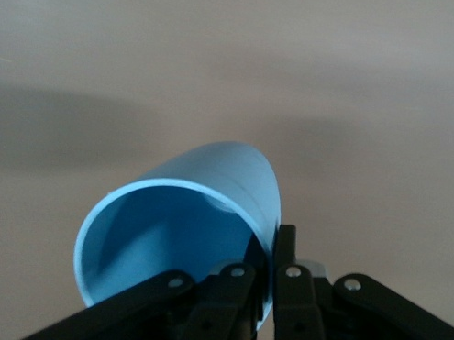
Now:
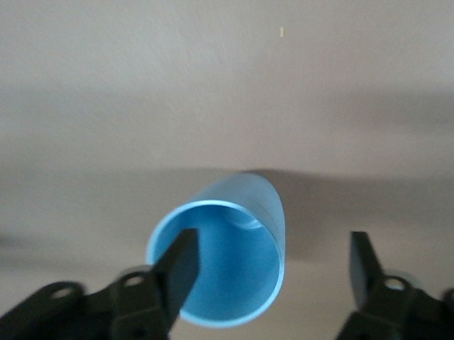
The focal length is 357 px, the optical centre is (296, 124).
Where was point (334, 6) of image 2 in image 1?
[57, 53]
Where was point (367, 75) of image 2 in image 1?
[88, 112]
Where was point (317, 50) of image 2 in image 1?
[40, 88]
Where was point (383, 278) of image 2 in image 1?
on the gripper
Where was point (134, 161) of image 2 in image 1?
out of view
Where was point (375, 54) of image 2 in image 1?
[96, 96]
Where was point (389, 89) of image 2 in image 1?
[108, 125]
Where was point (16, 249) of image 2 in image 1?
out of view
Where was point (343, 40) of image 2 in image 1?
[66, 82]
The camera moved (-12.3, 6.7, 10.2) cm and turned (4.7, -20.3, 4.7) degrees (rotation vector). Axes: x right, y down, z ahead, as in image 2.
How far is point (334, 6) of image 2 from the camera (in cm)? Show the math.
Match in image 1: (57, 53)
Lens distortion: small
Without the rotation = (57, 53) rotated by (-4.7, 20.3, -4.7) degrees = (209, 103)
Parallax in x = 209 - 334 = -125 px
Pixels from centre = 209 - 296 = -87 px
Depth = (focal length * move right - pixels from centre * move ahead) / parallax = (357 * (-12.3) - (-87) * 10.2) / (-125) = (-4391.1 - (-887.4)) / (-125) = -3503.7 / (-125) = 28.0 cm
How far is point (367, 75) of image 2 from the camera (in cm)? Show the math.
Match in image 1: (88, 112)
Lens distortion: small
Without the rotation = (88, 112) rotated by (-4.7, 20.3, -4.7) degrees = (234, 151)
Parallax in x = 234 - 367 = -133 px
Pixels from centre = 234 - 296 = -62 px
Depth = (focal length * move right - pixels from centre * move ahead) / parallax = (357 * (-12.3) - (-62) * 10.2) / (-133) = (-4391.1 - (-632.4)) / (-133) = -3758.7 / (-133) = 28.3 cm
